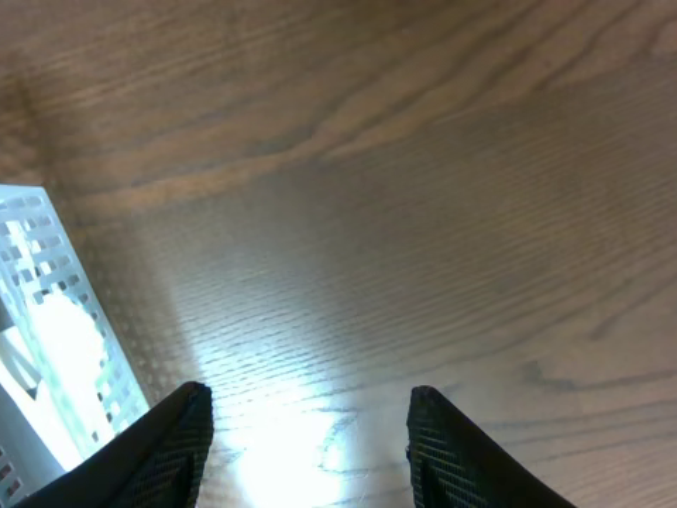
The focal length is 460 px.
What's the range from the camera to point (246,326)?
31.5 cm

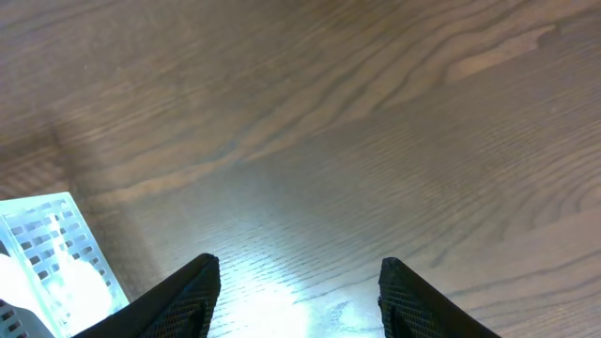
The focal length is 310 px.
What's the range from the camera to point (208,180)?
31.6 cm

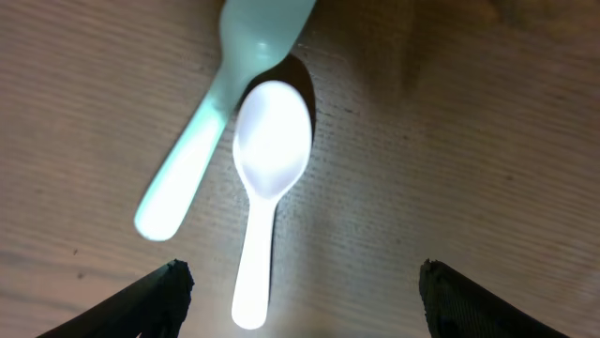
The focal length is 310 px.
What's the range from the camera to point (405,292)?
17.9 cm

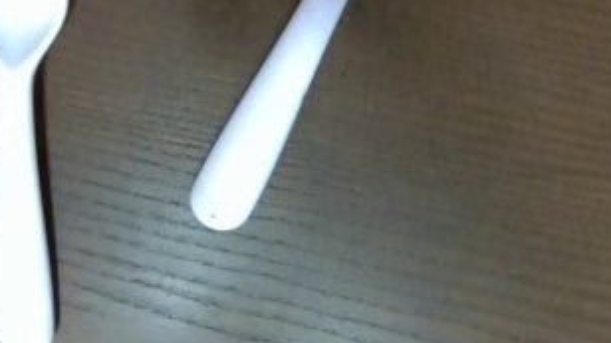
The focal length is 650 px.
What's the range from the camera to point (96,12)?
20.7 cm

